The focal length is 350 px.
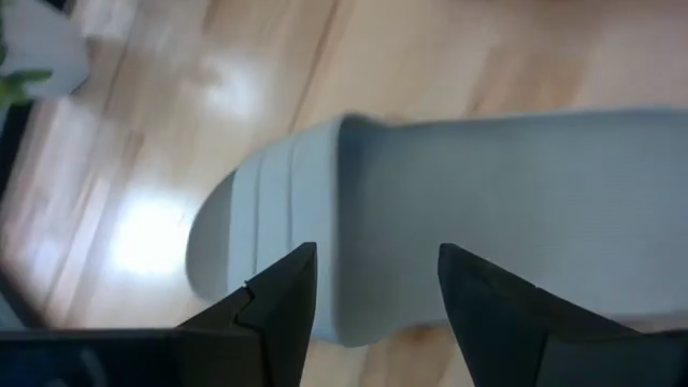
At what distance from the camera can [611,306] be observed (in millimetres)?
144

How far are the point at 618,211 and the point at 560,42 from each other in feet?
0.266

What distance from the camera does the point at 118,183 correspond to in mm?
316

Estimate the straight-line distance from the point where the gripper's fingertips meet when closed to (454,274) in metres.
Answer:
0.025

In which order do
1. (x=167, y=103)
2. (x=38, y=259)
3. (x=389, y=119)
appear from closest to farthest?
(x=389, y=119)
(x=167, y=103)
(x=38, y=259)

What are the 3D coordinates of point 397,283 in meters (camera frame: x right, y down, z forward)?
(0.027, 0.046, 0.184)

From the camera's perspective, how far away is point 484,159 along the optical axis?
17.1 cm

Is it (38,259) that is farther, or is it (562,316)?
(38,259)

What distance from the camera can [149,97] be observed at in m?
0.307

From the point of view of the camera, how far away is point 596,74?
153mm

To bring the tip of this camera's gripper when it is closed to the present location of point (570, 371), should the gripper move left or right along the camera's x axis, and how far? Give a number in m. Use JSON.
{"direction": "right", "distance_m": 0.024}

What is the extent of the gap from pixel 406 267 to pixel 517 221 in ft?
0.192

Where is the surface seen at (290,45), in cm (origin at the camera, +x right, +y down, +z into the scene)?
(-3.9, -10.5, 24.1)

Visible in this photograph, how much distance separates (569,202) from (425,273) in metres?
0.074

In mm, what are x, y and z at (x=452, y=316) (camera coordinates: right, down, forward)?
(29, 33, 95)

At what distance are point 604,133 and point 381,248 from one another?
11.5cm

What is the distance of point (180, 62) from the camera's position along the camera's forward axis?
29.1 cm

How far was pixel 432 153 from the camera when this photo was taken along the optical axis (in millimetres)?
183

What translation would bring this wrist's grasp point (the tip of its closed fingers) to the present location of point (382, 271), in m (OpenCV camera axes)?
(0.009, 0.021, 0.076)

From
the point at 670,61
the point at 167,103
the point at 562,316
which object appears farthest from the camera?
the point at 167,103

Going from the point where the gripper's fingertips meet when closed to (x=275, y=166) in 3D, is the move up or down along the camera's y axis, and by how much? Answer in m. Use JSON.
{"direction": "up", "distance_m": 0.034}

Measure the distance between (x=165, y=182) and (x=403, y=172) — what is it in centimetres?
20.7

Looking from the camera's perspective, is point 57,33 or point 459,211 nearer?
point 459,211

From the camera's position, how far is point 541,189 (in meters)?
0.159

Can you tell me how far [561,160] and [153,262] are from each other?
0.296m

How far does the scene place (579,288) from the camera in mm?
149

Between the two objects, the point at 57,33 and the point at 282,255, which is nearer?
the point at 282,255
